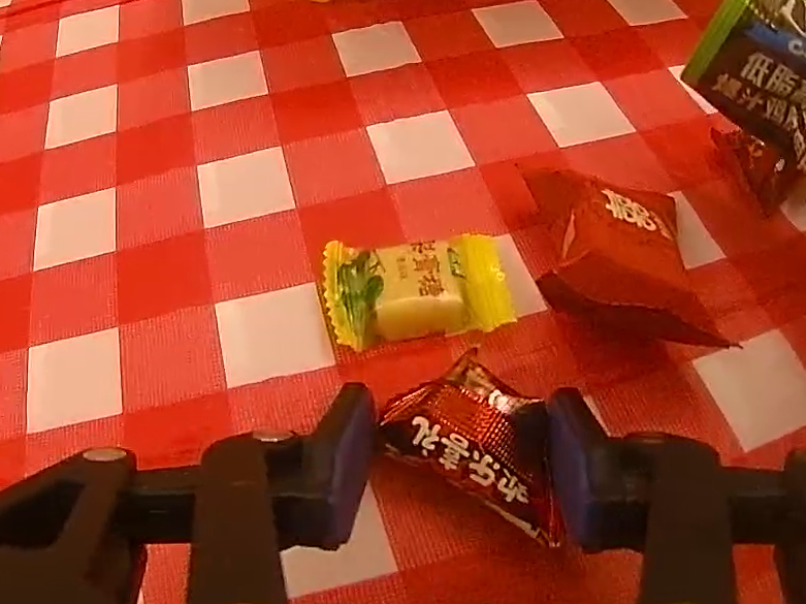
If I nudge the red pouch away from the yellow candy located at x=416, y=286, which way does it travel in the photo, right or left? right
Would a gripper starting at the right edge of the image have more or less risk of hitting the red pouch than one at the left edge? more
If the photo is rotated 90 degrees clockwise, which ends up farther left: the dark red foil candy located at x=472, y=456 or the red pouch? the dark red foil candy
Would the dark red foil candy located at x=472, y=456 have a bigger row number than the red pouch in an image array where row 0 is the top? yes
